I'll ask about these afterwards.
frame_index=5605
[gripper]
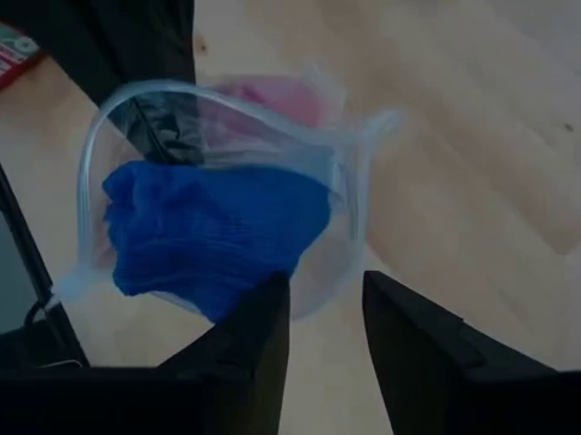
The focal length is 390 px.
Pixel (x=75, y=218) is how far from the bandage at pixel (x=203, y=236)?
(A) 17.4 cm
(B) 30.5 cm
B
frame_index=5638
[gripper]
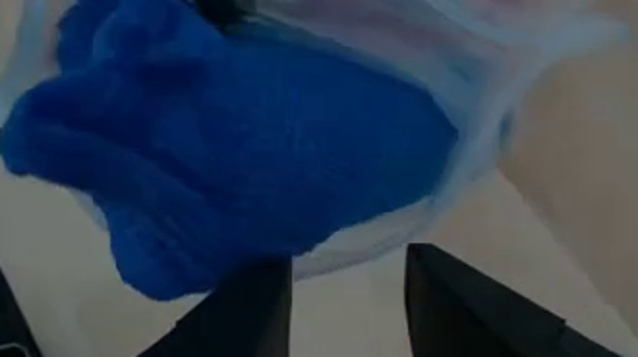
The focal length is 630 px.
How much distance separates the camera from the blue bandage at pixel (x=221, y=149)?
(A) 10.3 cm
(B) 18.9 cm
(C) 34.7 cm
A
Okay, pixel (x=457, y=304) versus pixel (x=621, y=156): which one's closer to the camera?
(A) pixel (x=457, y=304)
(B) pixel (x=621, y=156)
A
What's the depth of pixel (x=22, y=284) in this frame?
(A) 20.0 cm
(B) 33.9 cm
B
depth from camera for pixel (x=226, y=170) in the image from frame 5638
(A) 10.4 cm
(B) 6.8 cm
A
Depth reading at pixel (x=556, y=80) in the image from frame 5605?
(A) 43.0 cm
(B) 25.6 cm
B
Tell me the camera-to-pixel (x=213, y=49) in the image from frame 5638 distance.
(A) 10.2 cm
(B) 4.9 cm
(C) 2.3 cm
A
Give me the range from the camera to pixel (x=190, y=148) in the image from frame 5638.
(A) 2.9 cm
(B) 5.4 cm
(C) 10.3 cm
C
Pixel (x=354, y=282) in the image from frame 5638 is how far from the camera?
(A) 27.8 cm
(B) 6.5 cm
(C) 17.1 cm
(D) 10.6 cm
A
